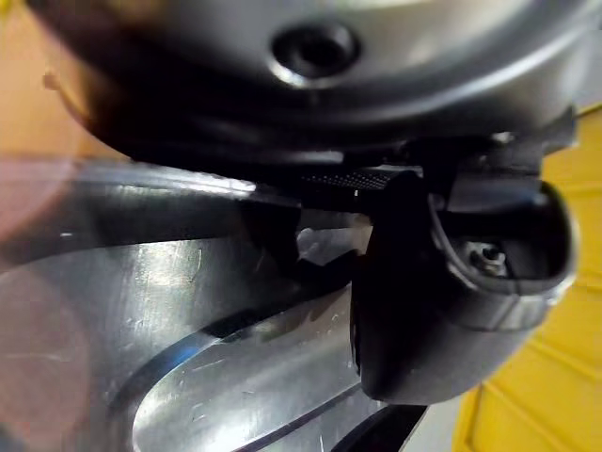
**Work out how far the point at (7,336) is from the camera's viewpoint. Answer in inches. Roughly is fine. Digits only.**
2

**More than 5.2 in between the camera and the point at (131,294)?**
no

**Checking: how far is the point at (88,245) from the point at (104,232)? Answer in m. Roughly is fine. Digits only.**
0.01

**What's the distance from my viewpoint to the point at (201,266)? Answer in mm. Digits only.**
88

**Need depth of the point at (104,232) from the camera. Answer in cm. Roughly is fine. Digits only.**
7

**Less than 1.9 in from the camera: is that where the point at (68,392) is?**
no

